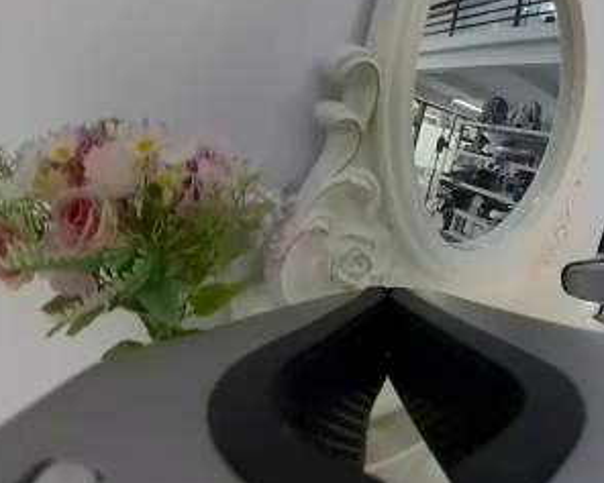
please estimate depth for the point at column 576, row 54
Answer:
15.1 in
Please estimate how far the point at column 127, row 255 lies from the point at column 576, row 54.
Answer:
30.5 in
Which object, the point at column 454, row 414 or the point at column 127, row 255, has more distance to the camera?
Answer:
the point at column 127, row 255
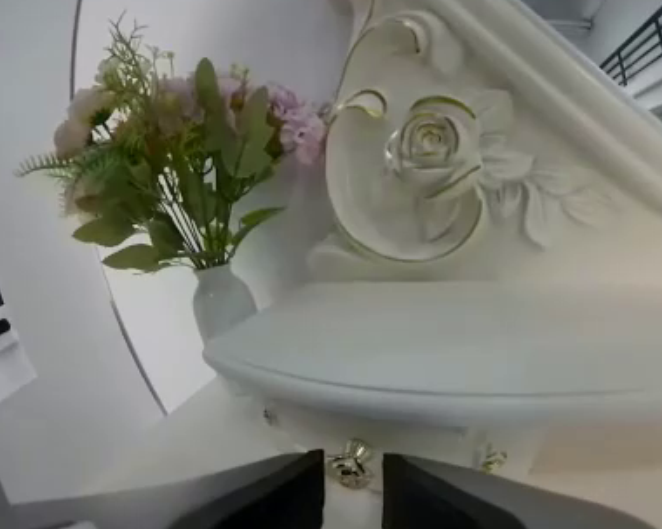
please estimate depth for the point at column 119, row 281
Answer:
19.9 in
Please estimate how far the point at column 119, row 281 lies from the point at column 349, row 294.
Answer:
22.3 in
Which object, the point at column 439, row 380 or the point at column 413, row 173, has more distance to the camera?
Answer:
the point at column 413, row 173
